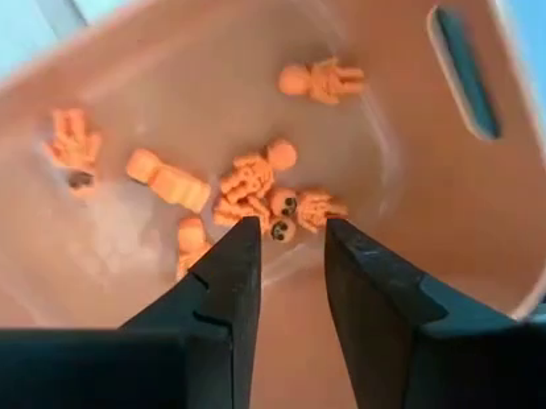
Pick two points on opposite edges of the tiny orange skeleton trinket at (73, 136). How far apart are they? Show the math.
Physical span ≈ 2.9 cm
Opposite edges: (67, 181), (77, 109)
Span in the image = √((77 - 67)² + (181 - 109)²) = 73 px
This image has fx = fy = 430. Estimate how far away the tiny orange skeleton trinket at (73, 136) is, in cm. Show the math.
Depth = focal length · physical span / span in the image = 430 · 2.9 / 73 = 17.1 cm
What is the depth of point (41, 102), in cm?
16.0
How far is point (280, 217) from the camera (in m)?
0.18
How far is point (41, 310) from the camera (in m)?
0.18
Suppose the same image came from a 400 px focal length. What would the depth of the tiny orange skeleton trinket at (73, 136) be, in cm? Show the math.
Depth = focal length · physical span / span in the image = 400 · 2.9 / 73 = 15.9 cm
